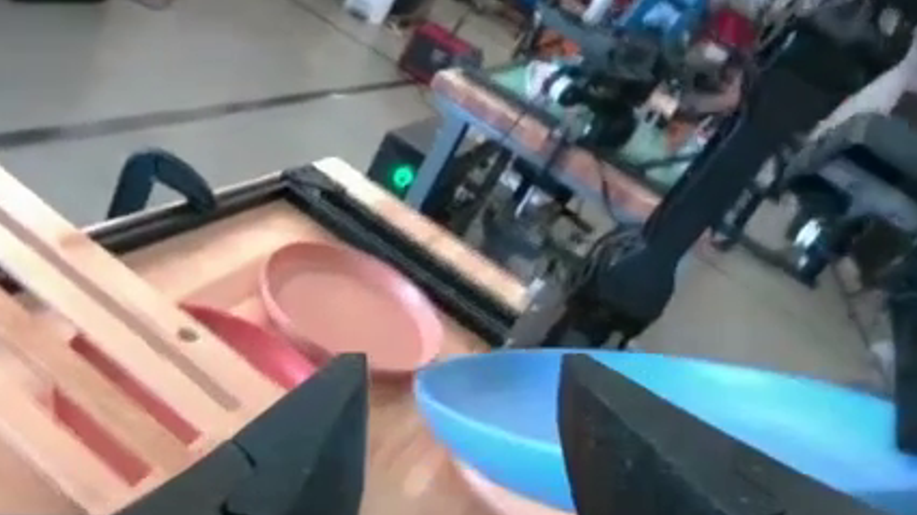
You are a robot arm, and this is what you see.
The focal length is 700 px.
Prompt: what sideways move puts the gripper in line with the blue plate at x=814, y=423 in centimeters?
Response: right: 16.8

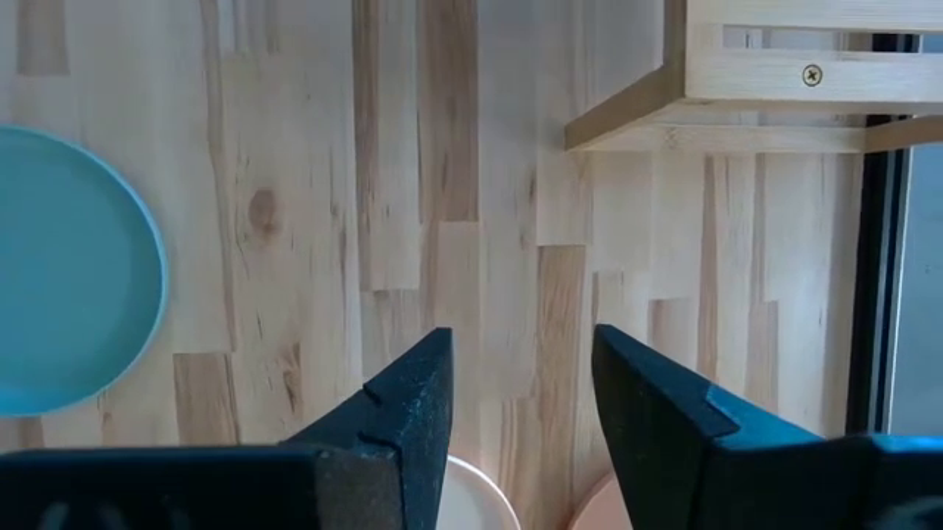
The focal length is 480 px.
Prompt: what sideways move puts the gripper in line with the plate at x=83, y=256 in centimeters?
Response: left: 28.2

